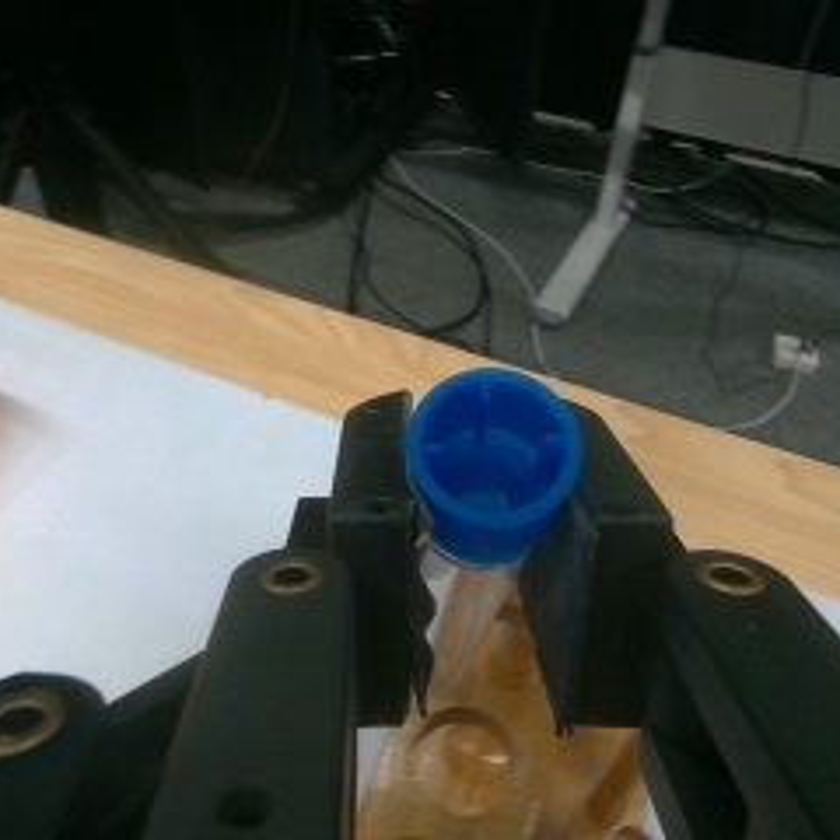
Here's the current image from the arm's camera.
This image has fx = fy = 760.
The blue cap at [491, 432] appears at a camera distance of 0.089 m.
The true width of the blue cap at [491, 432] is 0.018 m.
